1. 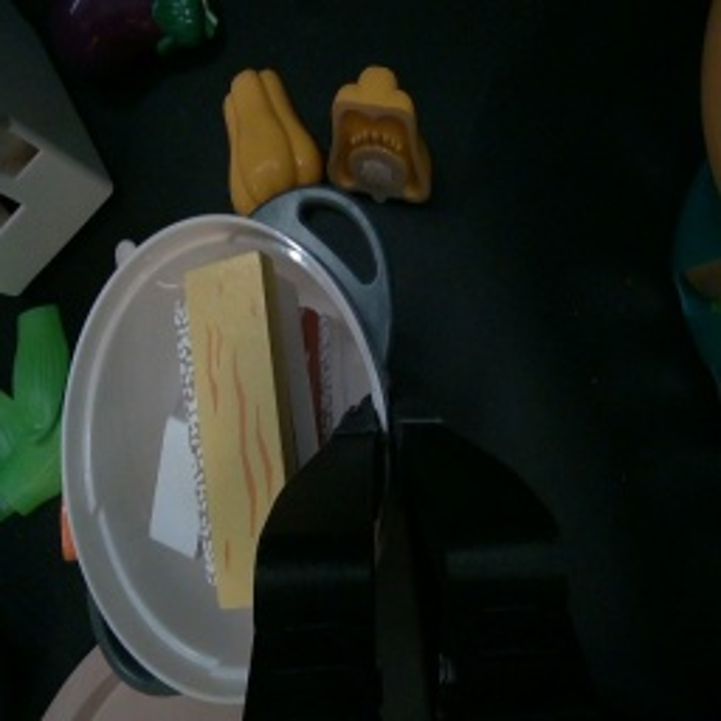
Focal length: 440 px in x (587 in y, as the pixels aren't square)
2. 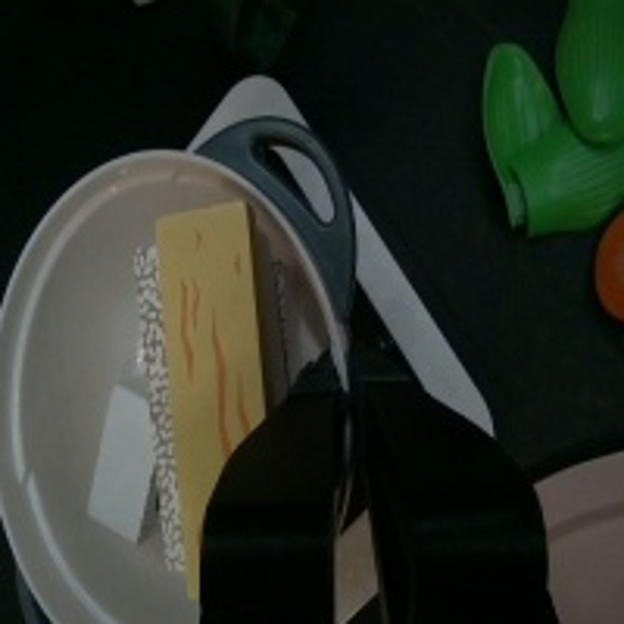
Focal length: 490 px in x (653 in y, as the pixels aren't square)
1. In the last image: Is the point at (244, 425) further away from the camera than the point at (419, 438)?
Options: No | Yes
Yes
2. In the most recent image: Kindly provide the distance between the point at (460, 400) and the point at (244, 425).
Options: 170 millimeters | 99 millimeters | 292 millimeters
99 millimeters
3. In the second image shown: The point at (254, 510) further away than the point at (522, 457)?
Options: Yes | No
No
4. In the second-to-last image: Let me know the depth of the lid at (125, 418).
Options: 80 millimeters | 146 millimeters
146 millimeters
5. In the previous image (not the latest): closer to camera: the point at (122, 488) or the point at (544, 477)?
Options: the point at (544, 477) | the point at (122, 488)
the point at (122, 488)
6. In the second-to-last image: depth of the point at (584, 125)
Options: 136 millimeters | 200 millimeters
200 millimeters
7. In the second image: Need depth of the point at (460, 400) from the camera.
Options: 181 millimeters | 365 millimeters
181 millimeters
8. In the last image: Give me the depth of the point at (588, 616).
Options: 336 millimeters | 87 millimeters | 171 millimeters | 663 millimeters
171 millimeters
